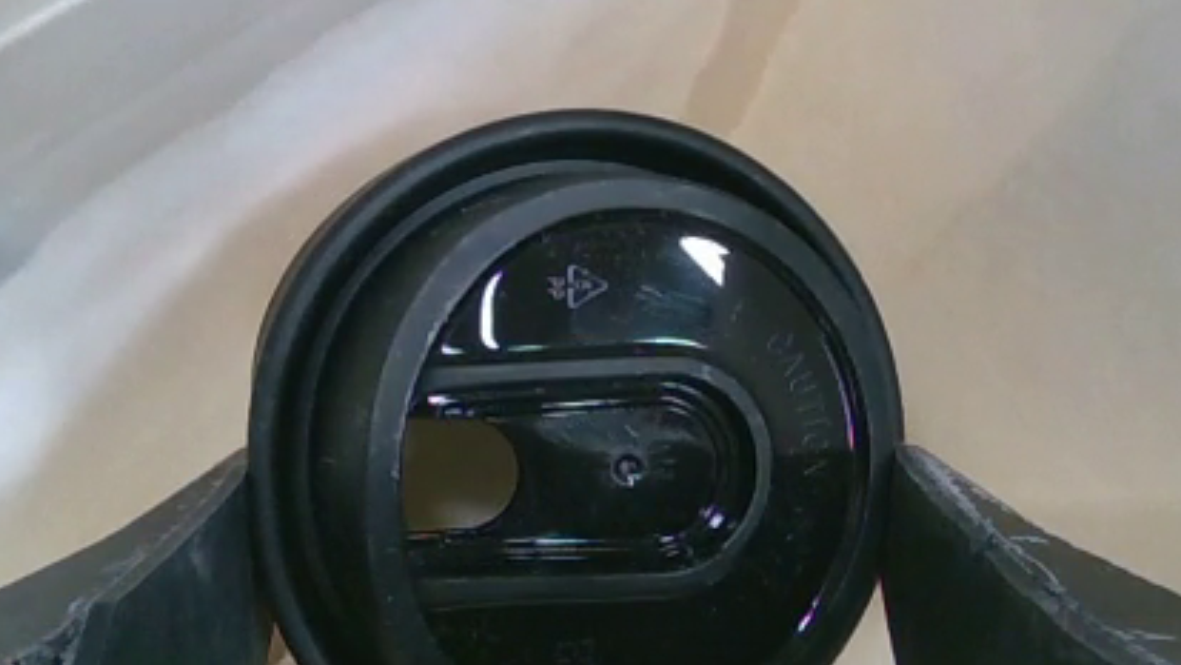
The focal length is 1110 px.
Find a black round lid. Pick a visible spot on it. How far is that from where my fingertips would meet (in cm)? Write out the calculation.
Where the fingertips would meet: at (580, 462), depth ~ 14.9 cm
Black round lid: at (603, 292), depth ~ 13.1 cm
Ahead = object depth - fingertip depth = 13.1 - 14.9 = -1.8 cm
Right of the fingertips ~ 0.3 cm
Down from the fingertips ~ -2.2 cm
Straight-line distance = sqrt(ahead**2 + right**2 + down**2) = sqrt((-1.8)**2 + 0.3**2 + (-2.2)**2) = 2.9 cm
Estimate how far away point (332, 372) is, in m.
0.130
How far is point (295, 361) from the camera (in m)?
0.130
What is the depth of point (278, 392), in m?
0.128
